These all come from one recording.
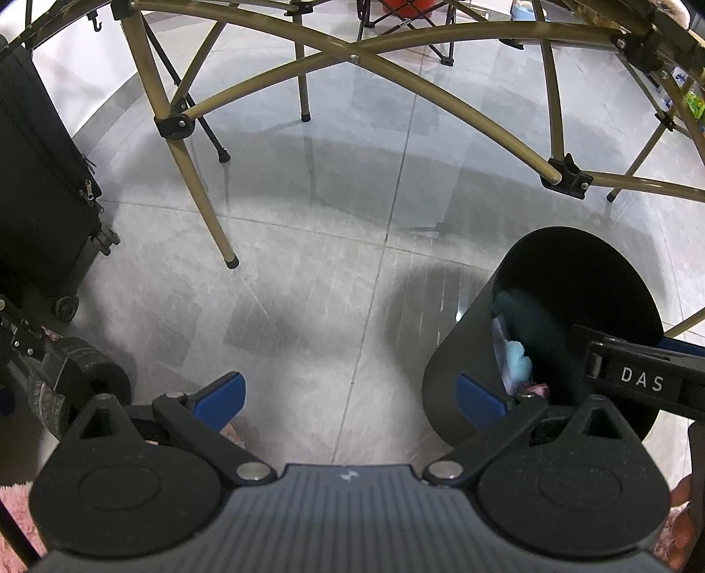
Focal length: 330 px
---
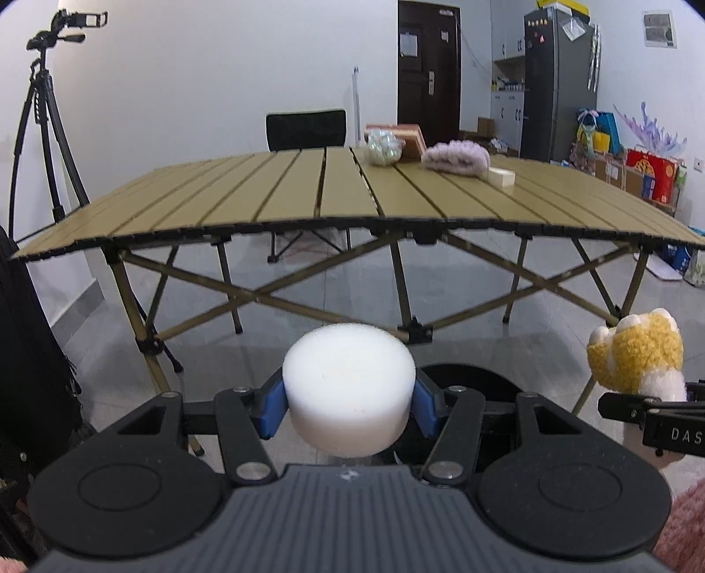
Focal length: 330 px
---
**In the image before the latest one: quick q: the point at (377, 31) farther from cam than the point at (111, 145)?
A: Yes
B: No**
A

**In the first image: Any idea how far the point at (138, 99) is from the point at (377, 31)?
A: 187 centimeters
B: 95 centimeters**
B

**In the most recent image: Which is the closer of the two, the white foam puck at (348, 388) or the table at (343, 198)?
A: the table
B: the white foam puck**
B

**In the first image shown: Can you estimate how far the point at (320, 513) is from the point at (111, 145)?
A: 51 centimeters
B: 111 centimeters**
B

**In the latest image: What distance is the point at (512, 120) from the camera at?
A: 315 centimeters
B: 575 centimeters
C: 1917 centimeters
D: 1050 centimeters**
A

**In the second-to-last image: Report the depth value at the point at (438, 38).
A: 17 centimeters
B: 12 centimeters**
A

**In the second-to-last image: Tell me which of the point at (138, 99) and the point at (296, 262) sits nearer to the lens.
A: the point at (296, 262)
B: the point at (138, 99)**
A

